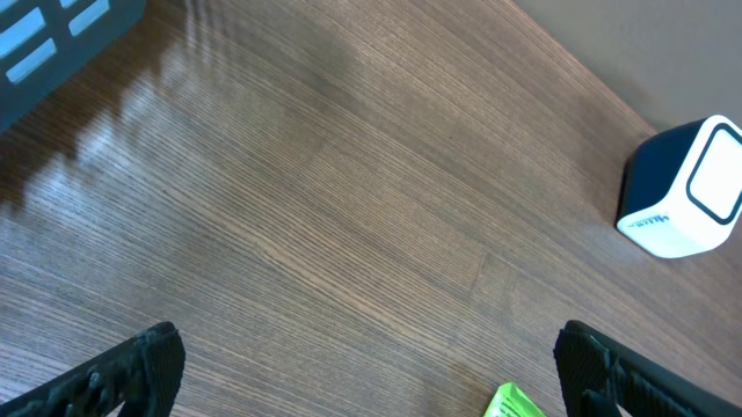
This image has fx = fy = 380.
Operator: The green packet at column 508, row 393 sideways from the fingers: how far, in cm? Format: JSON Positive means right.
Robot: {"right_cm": 10}
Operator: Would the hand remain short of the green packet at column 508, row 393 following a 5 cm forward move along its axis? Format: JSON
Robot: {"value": true}
